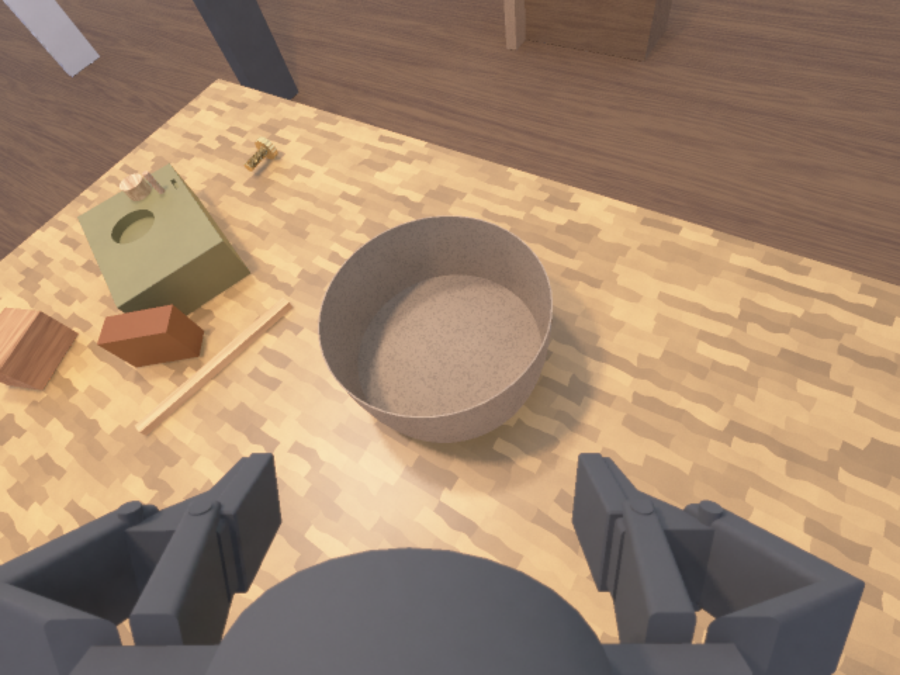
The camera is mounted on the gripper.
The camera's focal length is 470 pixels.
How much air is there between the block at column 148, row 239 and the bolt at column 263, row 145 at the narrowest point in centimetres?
~6.9 cm
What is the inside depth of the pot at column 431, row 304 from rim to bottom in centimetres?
~7.5 cm
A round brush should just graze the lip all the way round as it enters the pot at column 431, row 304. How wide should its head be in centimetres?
~17.9 cm
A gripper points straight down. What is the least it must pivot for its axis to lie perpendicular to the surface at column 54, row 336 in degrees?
~90°
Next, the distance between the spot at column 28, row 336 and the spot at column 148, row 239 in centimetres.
~14.6 cm
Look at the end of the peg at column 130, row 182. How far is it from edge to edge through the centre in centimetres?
~2.5 cm
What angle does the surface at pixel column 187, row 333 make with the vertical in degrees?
~0°
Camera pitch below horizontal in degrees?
~59°
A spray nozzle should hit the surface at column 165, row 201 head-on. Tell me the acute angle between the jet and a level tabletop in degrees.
~90°
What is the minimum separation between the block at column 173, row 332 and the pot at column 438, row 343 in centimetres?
~16.4 cm
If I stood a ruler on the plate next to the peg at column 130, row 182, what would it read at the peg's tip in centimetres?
~1.6 cm
